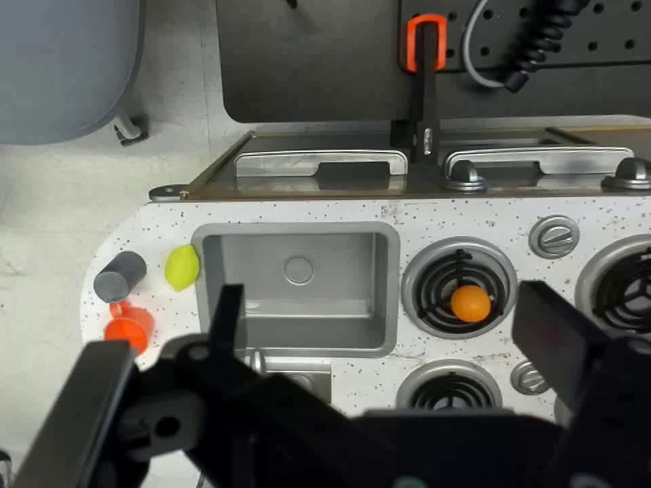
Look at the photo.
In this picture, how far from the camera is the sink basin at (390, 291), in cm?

60.9 cm

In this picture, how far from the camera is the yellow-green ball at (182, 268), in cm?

58.1 cm

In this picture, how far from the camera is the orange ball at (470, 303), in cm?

58.5 cm

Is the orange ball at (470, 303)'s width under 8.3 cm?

yes

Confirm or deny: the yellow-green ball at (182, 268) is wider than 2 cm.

yes

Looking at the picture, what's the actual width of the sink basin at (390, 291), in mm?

252 mm

